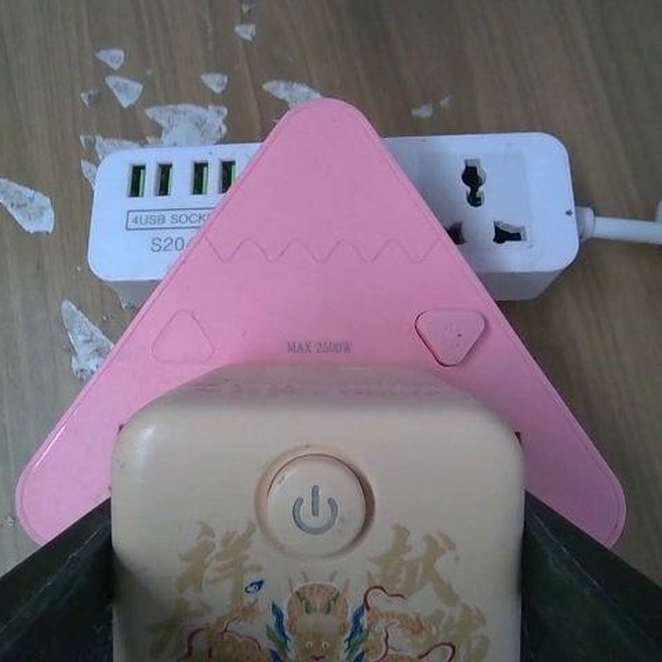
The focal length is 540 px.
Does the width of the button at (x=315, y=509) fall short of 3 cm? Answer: Yes.
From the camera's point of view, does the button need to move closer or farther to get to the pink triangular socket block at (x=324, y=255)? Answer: Farther.
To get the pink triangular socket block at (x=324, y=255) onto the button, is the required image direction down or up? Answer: Down.
